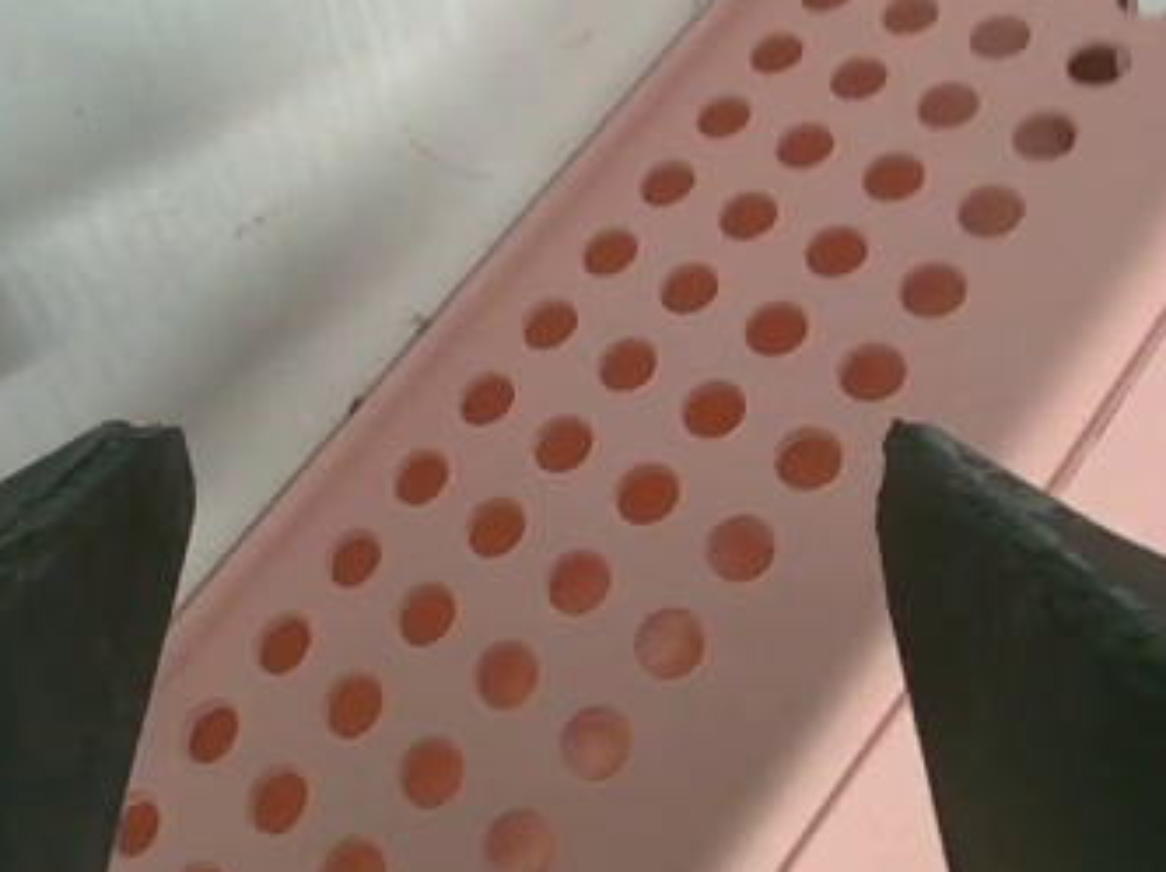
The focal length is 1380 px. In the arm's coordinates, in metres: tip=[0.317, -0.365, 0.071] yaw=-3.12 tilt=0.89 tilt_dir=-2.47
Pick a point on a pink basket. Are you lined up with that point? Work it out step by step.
Pink basket: at (526, 814)
Spot straight below the gripper: (267, 320)
Offset right in the image ≈ -0.005 m, ignoring height (the point only appears right of the landing spot because of the viewpoint)
Offset up in the image ≈ -0.043 m
Image right, in the arm's axes = (cos(yaw), sin(yaw)) = (cos(-3.12), sin(-3.12)) = (-1.000, -0.022)
Image up, in the arm's axes = (-sin(yaw), cos(yaw)) = (0.022, -1.000)
Move = offset right × image right + offset up × image up = -0.005 × (-1.000, -0.022) + (-0.043) × (0.022, -1.000) = (0.004, 0.043) m
Target = tip + move = (0.317, -0.365) + (0.004, 0.043) = (0.321, -0.322) m
Distance to move = √(0.004² + 0.043²) = 0.043 m
Lined up (within 0.02 m)? 0.043 ≥ 0.02, so no
